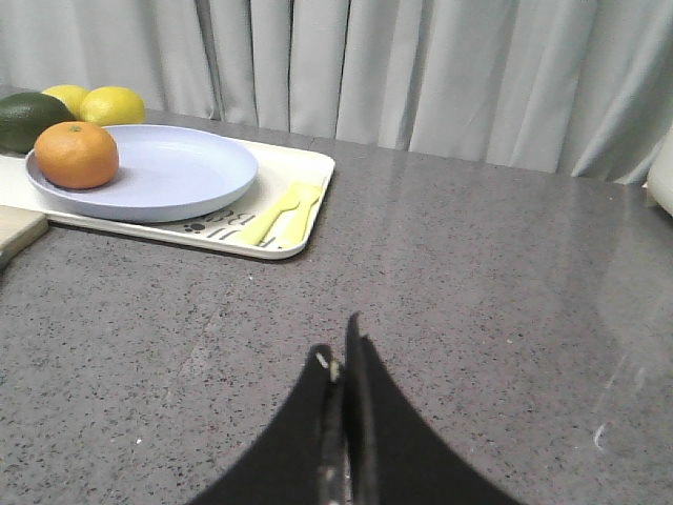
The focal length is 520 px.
Operator: In this picture, how far from the camera is pixel x=545, y=417?
Robot: Somewhere near 0.338 m.
Operator: Which of pixel x=527, y=137 and pixel x=66, y=246 is at the front, depth-wise?
Robot: That's pixel x=66, y=246.
Operator: Where along the depth axis is pixel x=251, y=386, counting from the camera?
Robot: Roughly 0.327 m.
Operator: If you measured straight from pixel x=605, y=96 to pixel x=185, y=248 with a ruler, what would you get?
Robot: Roughly 0.594 m.
Operator: Which one is farther, camera-wise: pixel x=185, y=248 or pixel x=605, y=96?
Robot: Pixel x=605, y=96, it's more distant.
Operator: Estimate depth: pixel x=436, y=185.
Robot: 0.664 m from the camera.
